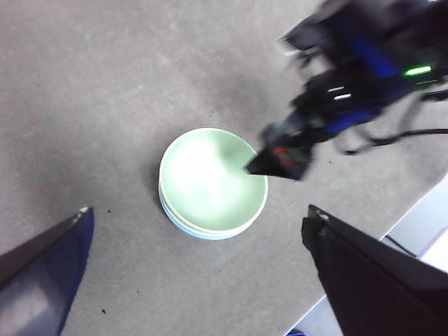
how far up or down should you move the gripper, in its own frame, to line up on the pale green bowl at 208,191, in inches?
6.8 inches down.

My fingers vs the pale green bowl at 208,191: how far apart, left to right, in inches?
0.5 inches to the right.

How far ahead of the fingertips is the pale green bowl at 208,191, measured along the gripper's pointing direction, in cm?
35.2 centimetres.

